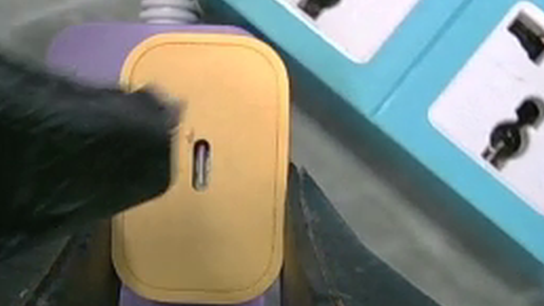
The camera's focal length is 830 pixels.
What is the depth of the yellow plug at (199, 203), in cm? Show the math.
Actual size: about 4.1 cm
Opposite edges: (194, 302), (210, 34)
Apparent size = sqrt((210 - 194)^2 + (302 - 34)^2) = 268 px
Depth = focal length * actual size / apparent size = 830 * 4.1 / 268 = 12.7 cm
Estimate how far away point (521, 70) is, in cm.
17.2
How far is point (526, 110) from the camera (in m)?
0.174
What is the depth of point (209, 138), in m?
0.129
